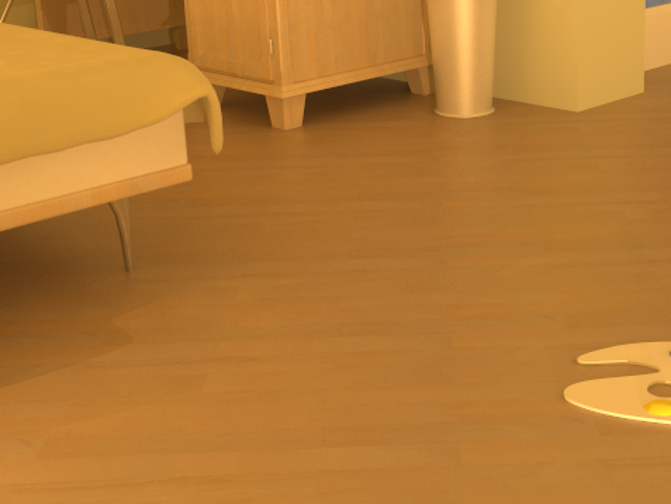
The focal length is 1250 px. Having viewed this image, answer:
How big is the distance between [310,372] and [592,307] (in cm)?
54

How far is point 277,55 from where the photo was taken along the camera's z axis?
352 centimetres

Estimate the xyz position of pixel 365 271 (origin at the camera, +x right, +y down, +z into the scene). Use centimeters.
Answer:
(6, 4, 247)

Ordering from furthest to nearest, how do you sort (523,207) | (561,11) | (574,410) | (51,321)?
(561,11) → (523,207) → (51,321) → (574,410)

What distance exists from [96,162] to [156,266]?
287mm

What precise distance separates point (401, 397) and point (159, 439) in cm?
36

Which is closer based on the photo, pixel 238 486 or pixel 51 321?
pixel 238 486

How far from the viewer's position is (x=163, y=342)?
7.21 feet

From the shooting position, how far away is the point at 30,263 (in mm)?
2622

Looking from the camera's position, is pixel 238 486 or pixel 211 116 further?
pixel 211 116

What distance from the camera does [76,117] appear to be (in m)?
2.27

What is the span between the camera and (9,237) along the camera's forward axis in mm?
2796

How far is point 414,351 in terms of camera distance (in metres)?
2.10

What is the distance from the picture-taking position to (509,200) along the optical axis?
9.35ft

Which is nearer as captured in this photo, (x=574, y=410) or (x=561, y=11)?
(x=574, y=410)

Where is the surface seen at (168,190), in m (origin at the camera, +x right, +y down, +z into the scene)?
(-0.40, -0.15, 3.07)

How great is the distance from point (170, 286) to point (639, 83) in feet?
6.38

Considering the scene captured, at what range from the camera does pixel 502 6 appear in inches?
147

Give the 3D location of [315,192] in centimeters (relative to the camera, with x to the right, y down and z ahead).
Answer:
(-5, -14, 299)

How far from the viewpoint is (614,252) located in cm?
248

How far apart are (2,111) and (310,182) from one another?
1.02 meters

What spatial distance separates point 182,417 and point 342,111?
1977 mm

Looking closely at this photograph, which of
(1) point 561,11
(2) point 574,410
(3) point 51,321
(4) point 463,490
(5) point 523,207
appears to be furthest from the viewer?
(1) point 561,11
